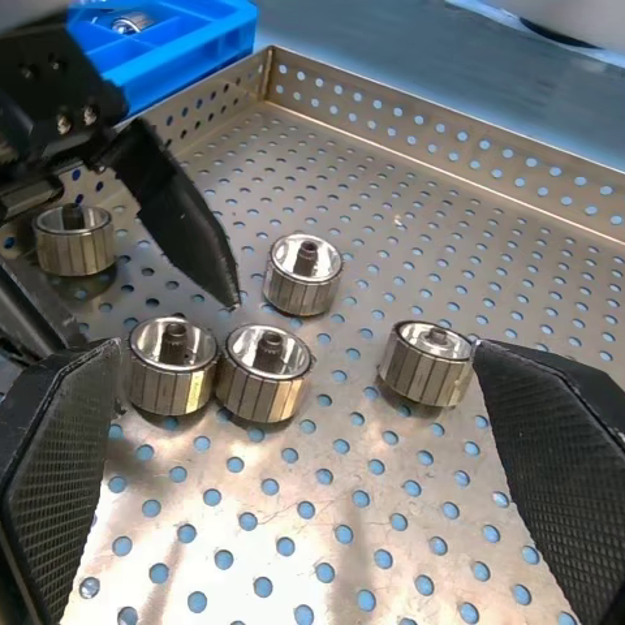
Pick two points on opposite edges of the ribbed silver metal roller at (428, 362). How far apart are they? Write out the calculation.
True size ~ 3.3 cm
Opposite edges: (417, 401), (440, 326)
Size in pixels = sqrt((440 - 417)**2 + (401 - 326)**2) = 78 px
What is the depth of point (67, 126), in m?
0.15
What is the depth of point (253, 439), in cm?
19.9
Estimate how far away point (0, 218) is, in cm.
15.7
